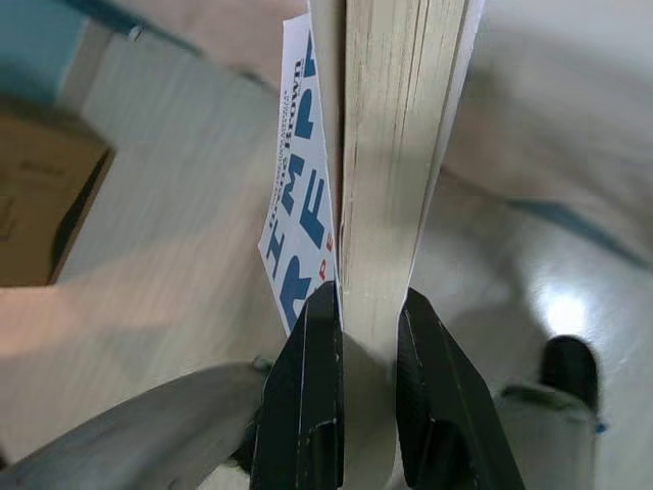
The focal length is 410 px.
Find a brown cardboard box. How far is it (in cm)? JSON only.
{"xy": [55, 162], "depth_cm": 90.9}
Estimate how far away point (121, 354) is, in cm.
96.0
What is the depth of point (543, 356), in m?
0.583
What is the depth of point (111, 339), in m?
0.979
